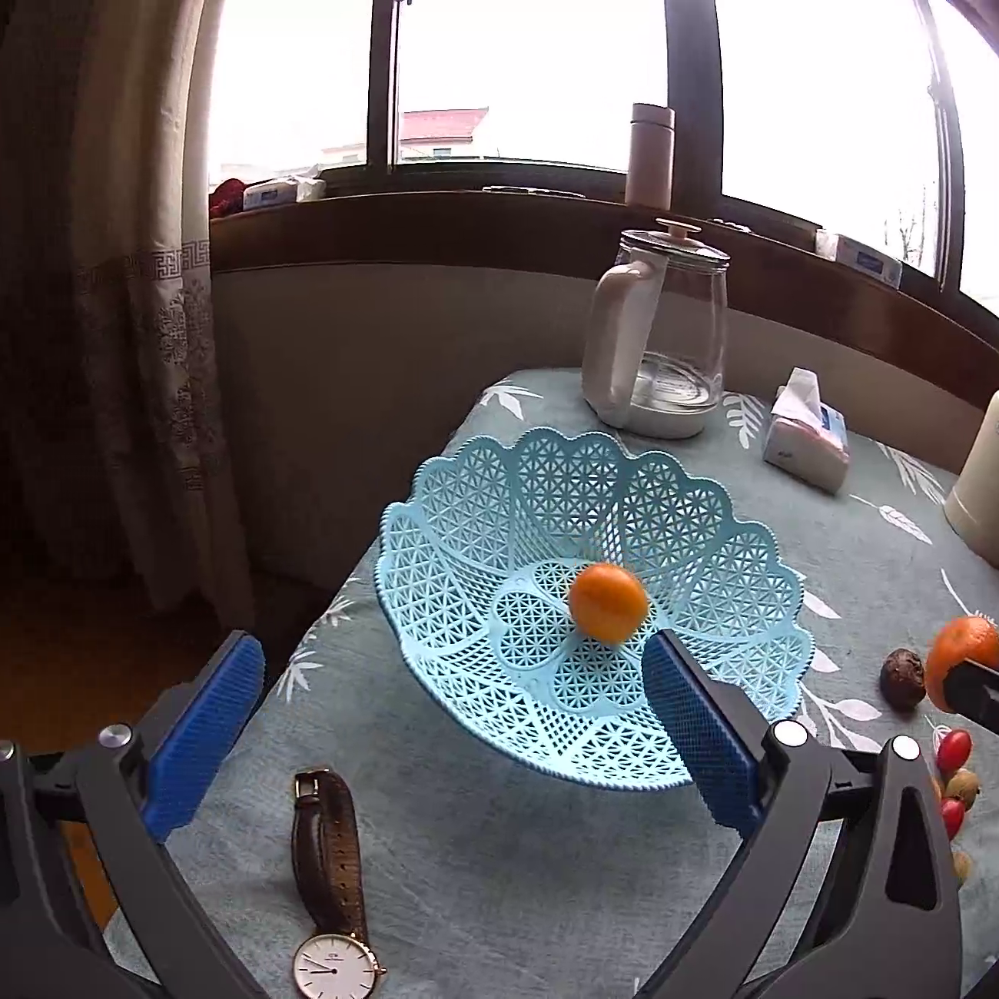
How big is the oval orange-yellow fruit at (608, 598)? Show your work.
Real span ≈ 3.8 cm
Endpoints: (586, 635), (627, 570)
Apparent span = √((627 − 586)² + (635 − 570)²) = 77 px
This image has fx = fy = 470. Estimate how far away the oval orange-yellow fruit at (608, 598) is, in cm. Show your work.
Depth = focal length × real span / apparent span = 470 × 3.8 / 77 = 23.2 cm
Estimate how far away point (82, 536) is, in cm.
109.1
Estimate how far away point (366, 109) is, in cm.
60.7
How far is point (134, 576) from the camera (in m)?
1.196
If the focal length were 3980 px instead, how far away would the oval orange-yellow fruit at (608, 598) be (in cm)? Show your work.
Depth = focal length × real span / apparent span = 3980 × 3.8 / 77 = 196.4 cm
